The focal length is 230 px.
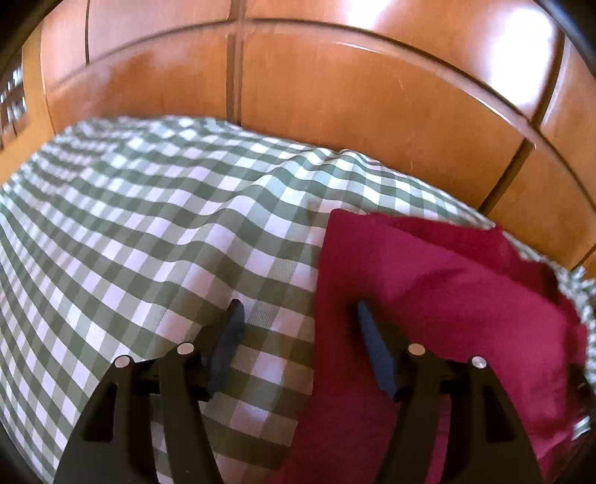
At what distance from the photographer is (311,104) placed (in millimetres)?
231

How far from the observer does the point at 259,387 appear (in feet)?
0.276

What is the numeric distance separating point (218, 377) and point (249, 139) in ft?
0.628

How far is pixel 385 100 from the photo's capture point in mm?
201

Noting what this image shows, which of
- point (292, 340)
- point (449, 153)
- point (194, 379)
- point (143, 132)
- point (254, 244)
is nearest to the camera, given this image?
point (194, 379)

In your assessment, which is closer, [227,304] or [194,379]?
[194,379]

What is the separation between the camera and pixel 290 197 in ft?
0.491

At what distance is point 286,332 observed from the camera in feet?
0.333

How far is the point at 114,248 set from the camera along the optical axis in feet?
0.379

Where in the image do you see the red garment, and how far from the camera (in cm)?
(428,298), 11.1 cm

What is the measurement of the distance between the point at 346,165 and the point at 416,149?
0.128m

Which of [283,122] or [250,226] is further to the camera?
[283,122]

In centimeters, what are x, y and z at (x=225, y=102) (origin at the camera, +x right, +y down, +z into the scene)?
(-9.7, -19.5, 25.3)

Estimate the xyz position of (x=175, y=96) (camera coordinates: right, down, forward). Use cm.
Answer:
(-18.4, -22.7, 25.2)

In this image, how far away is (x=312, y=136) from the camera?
0.263m

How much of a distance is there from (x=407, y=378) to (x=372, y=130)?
25.6cm

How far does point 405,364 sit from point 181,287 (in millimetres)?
104

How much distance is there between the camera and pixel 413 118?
204 millimetres
